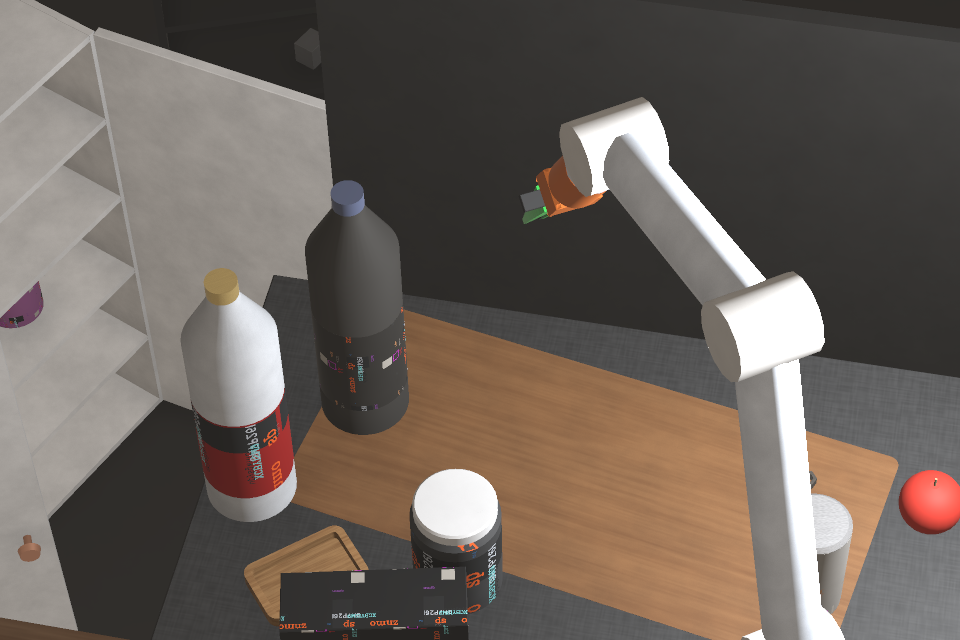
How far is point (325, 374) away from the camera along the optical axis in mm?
2423

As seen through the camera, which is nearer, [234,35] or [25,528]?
[25,528]

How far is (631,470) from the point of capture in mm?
2441

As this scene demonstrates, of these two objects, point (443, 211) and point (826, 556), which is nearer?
point (826, 556)

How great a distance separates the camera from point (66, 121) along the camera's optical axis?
3.142 m

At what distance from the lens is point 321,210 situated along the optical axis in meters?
3.097

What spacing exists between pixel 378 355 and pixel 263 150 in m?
0.736

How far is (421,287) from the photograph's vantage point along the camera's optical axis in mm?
2998

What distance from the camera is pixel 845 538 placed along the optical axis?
2243mm

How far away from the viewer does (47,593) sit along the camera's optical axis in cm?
311.6

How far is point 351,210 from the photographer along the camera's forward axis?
225.7 centimetres

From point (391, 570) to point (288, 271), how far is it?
1.020 m

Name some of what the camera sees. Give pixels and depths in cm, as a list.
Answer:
- bottle (239, 402): 226.3 cm

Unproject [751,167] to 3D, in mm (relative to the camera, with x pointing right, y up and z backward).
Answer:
(296, 166, -2718)

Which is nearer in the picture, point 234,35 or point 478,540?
point 478,540

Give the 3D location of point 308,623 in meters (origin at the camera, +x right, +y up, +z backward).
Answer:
(-0.153, -0.271, -2.229)

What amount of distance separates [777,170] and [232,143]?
2.385 ft

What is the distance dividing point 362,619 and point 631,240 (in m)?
0.770
